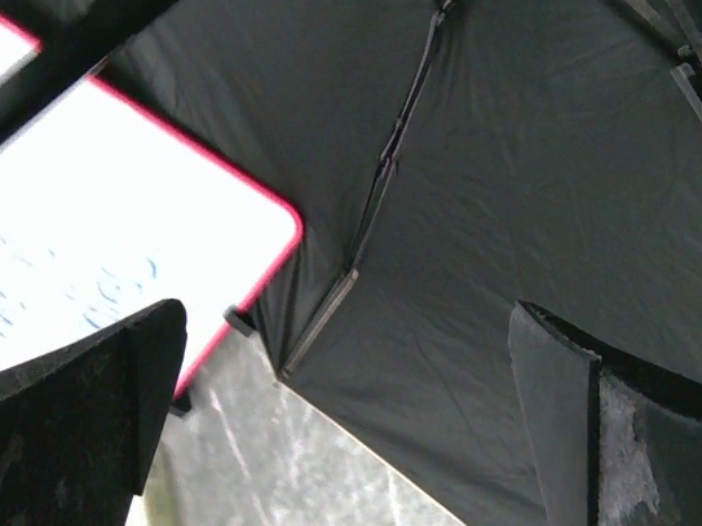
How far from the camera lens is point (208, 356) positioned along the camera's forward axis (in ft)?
1.931

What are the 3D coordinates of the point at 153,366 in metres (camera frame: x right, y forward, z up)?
(-0.045, 0.128, -0.023)

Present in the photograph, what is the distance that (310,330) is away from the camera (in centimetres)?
48.8

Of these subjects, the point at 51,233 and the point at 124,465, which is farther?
the point at 51,233

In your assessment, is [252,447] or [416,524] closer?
[416,524]

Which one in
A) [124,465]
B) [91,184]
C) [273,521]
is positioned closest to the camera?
[124,465]

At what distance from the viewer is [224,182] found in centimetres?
43.0

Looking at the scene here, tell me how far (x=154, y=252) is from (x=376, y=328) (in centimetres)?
20.1

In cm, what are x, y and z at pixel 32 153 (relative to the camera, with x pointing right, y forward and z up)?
(-24.8, 43.9, 8.6)

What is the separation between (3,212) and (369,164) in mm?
326

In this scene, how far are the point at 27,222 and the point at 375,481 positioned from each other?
14.19 inches

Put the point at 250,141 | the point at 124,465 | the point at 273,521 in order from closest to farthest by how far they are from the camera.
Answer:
the point at 124,465
the point at 250,141
the point at 273,521

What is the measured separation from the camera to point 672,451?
68 mm

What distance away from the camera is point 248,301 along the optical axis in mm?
503

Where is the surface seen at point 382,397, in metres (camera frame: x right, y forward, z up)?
(0.024, 0.438, -0.104)

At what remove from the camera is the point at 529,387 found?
128mm

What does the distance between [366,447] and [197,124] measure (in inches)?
11.02

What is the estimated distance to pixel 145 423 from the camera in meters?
0.124

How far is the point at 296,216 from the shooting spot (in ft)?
1.444

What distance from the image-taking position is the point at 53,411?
0.089 meters

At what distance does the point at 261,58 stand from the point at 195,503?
47.4cm

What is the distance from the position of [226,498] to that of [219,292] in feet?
0.718

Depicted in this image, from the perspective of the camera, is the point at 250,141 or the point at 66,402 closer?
the point at 66,402
